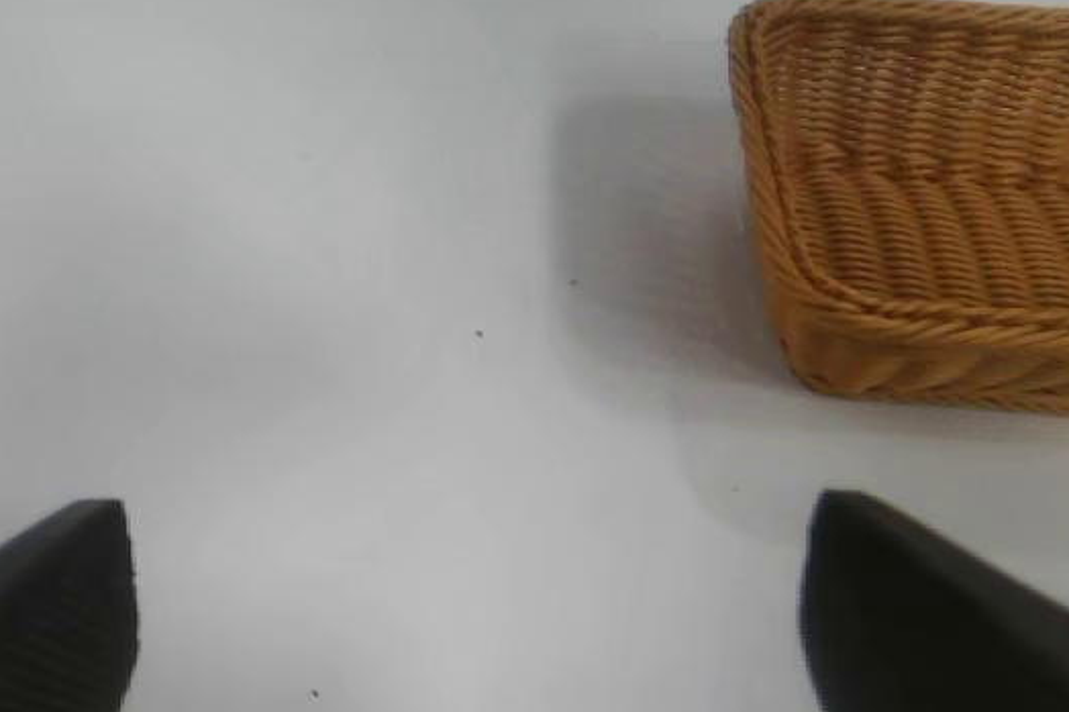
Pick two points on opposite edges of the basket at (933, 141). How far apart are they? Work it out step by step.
True size ≈ 17.8 cm
Edge pixels: (926, 1), (926, 400)
Size in pixels = 400 − 1 = 399 px
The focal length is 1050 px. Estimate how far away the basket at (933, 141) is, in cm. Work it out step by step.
Depth = focal length × true size / size in pixels = 1050 × 17.8 / 399 = 46.8 cm
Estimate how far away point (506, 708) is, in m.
0.36
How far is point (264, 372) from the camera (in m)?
0.44
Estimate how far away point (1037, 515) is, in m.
0.42
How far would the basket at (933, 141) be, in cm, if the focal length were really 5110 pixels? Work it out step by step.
Depth = focal length × true size / size in pixels = 5110 × 17.8 / 399 = 228.0 cm
